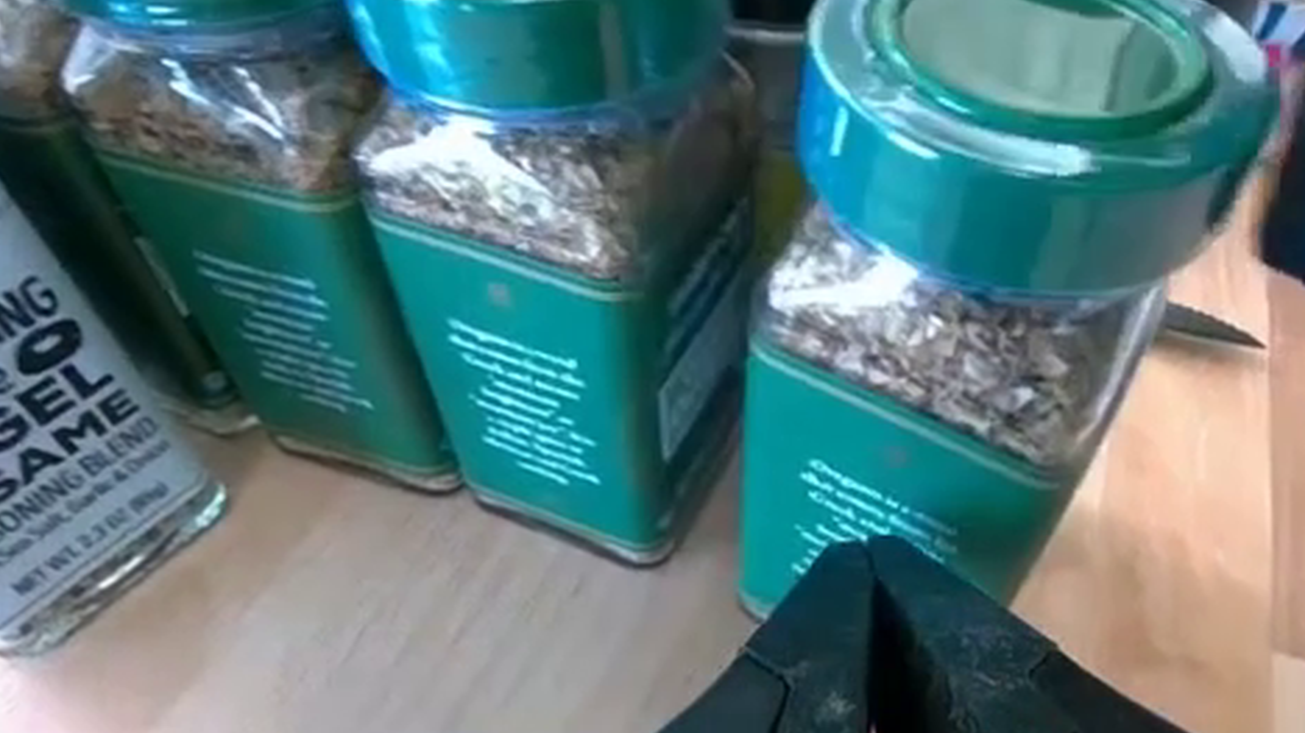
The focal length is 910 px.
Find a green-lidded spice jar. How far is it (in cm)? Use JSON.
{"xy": [1035, 121], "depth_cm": 7.6}
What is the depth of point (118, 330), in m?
0.157
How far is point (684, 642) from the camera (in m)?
0.158
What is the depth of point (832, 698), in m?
0.066
